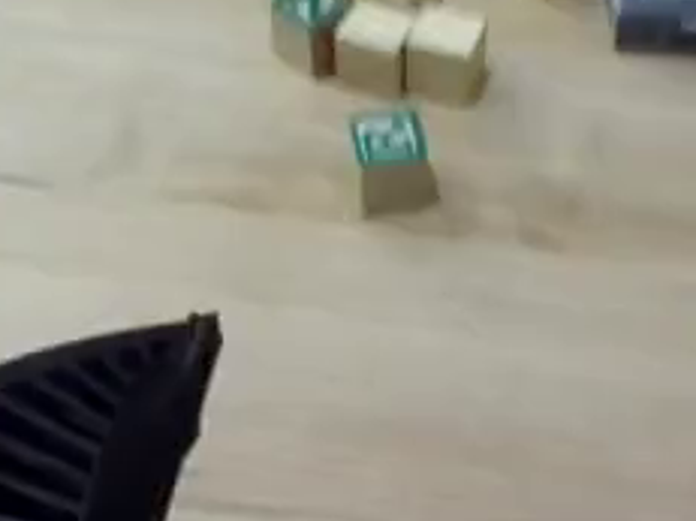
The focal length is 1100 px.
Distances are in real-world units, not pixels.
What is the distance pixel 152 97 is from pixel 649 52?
0.24 meters

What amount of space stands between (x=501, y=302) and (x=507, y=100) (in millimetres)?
119

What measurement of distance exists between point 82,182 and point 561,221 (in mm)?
205

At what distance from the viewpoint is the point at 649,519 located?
0.37 m

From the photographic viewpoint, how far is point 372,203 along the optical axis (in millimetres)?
458

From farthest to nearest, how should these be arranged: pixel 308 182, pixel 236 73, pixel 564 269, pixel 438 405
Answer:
pixel 236 73 > pixel 308 182 > pixel 564 269 > pixel 438 405

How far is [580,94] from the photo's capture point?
50.7cm

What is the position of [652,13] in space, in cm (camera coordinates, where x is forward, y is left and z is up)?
(50.4, -14.3, 11.6)

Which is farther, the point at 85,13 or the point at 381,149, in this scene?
the point at 85,13

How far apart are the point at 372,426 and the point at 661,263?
0.456 ft

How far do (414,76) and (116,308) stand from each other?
0.560 feet

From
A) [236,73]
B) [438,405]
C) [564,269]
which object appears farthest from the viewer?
[236,73]

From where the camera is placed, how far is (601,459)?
1.265 ft

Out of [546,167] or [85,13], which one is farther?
[85,13]

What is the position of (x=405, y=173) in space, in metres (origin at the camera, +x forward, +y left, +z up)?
(0.449, -0.024, 0.036)

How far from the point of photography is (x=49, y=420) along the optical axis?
15.4cm

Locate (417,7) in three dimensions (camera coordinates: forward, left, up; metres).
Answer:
(0.513, -0.033, 0.119)

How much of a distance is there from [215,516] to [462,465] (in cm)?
8.6

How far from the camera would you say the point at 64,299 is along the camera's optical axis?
1.450ft

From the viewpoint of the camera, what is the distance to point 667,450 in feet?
1.26

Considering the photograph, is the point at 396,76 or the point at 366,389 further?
the point at 396,76

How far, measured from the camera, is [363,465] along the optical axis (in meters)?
0.39

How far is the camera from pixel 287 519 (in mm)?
377
